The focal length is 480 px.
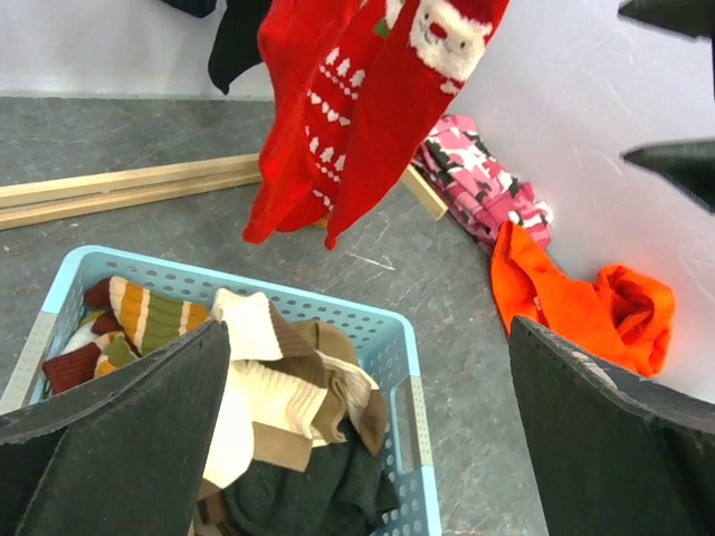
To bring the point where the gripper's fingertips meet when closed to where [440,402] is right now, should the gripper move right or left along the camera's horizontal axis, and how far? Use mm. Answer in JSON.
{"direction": "right", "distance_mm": 90}

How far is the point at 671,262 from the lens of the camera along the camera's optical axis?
73.0cm

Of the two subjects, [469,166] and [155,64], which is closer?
[155,64]

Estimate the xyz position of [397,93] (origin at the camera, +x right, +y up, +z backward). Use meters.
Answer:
(0.025, 0.107, -0.295)

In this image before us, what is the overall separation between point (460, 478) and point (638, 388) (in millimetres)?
445

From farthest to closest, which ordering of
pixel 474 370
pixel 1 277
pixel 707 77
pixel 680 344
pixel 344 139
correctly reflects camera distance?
pixel 680 344, pixel 707 77, pixel 474 370, pixel 1 277, pixel 344 139

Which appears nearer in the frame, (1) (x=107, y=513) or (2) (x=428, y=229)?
(1) (x=107, y=513)

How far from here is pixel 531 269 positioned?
2.226 feet

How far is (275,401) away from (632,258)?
0.656 meters

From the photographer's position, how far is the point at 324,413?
386mm

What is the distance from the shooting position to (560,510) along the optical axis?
0.350 feet

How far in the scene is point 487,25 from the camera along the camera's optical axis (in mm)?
245

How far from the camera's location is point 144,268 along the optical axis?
0.392 metres

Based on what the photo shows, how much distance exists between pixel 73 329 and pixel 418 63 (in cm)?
32.6

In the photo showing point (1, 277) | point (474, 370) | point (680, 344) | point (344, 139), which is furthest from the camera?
point (680, 344)

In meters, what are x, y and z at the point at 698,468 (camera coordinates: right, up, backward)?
(0.044, -0.026, -0.061)

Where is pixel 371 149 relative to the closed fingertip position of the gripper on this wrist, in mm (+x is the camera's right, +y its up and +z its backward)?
(7, 101, -184)

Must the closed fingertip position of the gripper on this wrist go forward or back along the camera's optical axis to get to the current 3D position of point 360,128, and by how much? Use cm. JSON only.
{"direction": "forward", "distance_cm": 18.5}

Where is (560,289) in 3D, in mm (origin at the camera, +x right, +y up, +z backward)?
(304, -33, -711)

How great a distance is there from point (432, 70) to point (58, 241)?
382 mm

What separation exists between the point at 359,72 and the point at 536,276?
18.18 inches

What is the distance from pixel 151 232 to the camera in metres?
0.506

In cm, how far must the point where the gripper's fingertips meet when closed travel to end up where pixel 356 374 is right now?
24.6

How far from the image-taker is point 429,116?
0.289m

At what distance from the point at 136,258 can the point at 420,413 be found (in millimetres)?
264

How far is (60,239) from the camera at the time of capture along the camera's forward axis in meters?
0.459

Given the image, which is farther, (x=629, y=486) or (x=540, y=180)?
(x=540, y=180)
